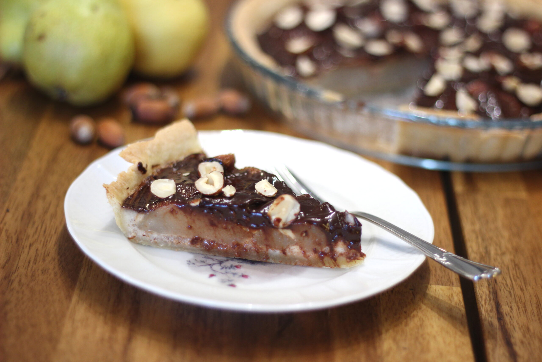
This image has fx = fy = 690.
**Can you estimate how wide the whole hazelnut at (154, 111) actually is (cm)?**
Approximately 1.7 cm.

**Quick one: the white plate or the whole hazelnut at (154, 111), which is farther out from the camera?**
The whole hazelnut.

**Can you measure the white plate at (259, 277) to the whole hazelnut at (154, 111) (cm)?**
Approximately 19.1 cm.

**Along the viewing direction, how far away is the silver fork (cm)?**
Approximately 34.8 cm.

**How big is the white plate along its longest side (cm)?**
Approximately 18.4 cm.

